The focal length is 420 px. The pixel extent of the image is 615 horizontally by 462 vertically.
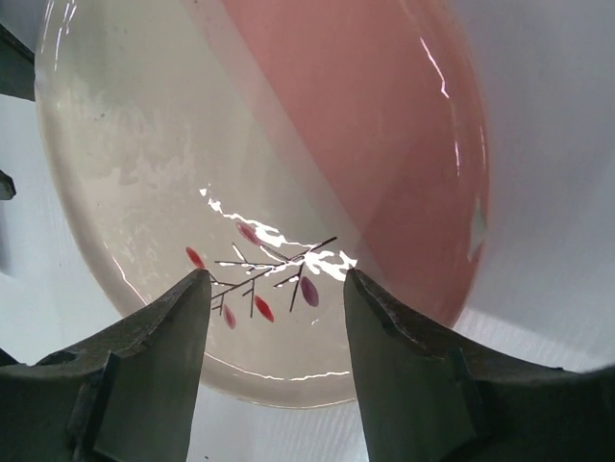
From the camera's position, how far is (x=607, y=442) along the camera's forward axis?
38 mm

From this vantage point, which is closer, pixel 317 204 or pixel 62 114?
pixel 317 204

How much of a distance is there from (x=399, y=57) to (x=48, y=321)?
0.307 meters

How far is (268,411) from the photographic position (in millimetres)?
212

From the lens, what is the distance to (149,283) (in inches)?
8.44

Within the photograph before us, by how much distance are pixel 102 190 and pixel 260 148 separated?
0.107 m

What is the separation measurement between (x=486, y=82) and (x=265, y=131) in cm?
7.4

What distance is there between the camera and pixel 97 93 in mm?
189

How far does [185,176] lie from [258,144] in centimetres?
4.2

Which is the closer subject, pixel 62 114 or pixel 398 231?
pixel 398 231

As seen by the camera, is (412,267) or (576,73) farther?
(412,267)

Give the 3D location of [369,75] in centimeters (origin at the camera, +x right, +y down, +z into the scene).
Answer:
(1.9, -4.8, 13.0)

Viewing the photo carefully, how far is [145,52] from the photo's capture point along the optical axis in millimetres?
169

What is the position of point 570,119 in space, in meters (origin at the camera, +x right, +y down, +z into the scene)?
(0.070, -0.029, 0.113)

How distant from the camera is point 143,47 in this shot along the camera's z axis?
0.169 m

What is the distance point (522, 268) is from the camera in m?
0.131

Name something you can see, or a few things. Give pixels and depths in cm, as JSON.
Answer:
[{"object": "plate", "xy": [256, 144], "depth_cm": 15.7}]

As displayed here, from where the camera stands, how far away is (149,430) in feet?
0.257
